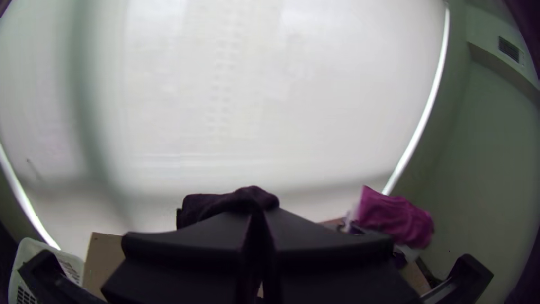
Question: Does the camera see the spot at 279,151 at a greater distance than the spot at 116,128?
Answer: yes

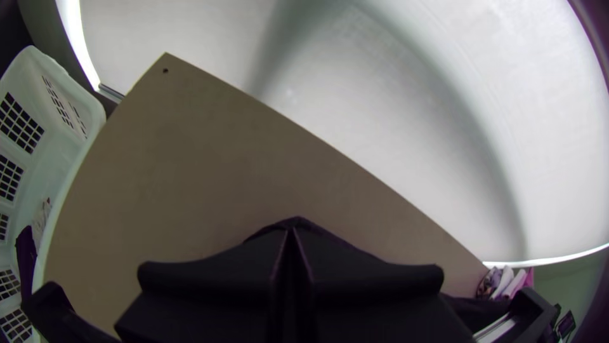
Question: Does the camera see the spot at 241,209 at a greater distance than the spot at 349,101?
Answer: no

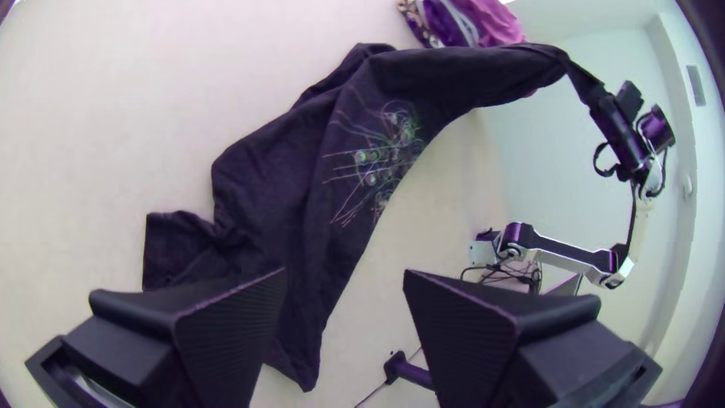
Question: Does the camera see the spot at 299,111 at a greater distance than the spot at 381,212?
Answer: no

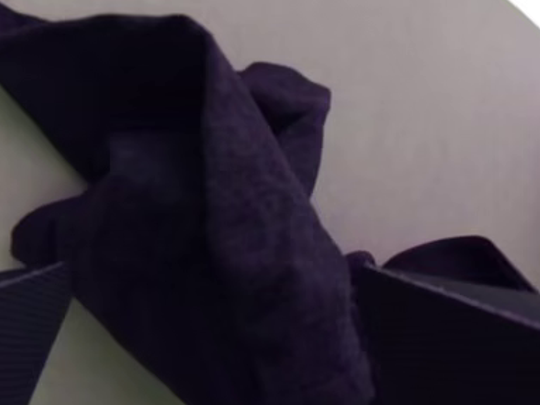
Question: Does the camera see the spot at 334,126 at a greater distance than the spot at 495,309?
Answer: yes

